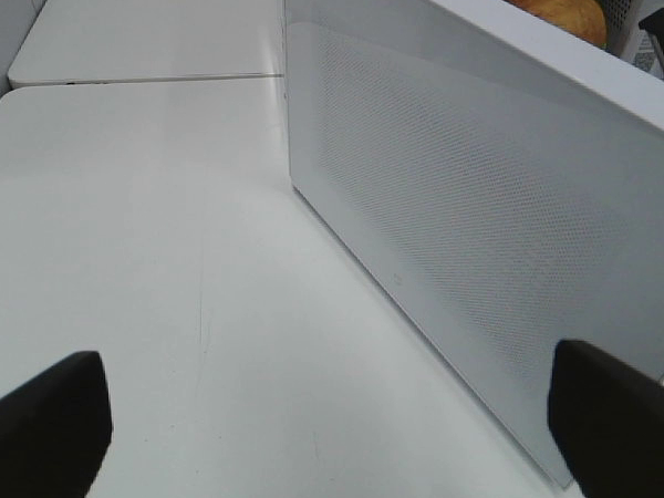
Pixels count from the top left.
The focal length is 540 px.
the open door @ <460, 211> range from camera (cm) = 30.6
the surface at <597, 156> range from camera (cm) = 21.4
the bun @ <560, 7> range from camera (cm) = 43.3
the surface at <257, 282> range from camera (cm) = 44.9
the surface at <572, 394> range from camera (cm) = 11.3
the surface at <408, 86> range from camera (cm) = 30.0
